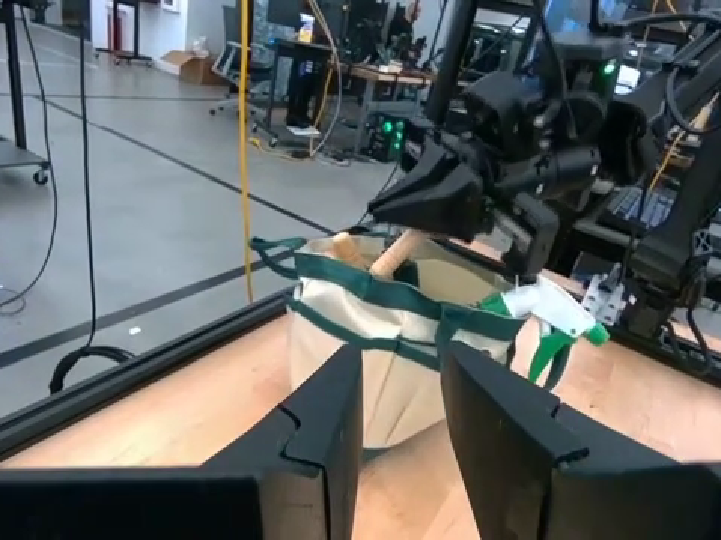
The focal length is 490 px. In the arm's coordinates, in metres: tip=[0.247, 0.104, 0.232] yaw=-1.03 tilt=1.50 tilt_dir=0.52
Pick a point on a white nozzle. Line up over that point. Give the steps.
White nozzle: pixel (553, 318)
Going straight down, the gripper lands: below the image
Offset right in the image ≈ 0.160 m
Offset up in the image ≈ 0.224 m
Image right, in the arm's axes = (cos(yaw), sin(yaw)) = (cos(-1.03), sin(-1.03)) = (0.515, -0.857)
Image up, in the arm's axes = (-sin(yaw), cos(yaw)) = (0.857, 0.515)
Move = offset right · image right + offset up · image up = 0.160 · (0.515, -0.857) + 0.224 · (0.857, 0.515) = (0.274, -0.022) m
Goal = tip + move = (0.247, 0.104) + (0.274, -0.022) = (0.521, 0.082) m
Distance to move = √(0.274² + (-0.022)²) = 0.275 m
Lined up already (within 0.02 m)? 0.275 ≥ 0.02, so no
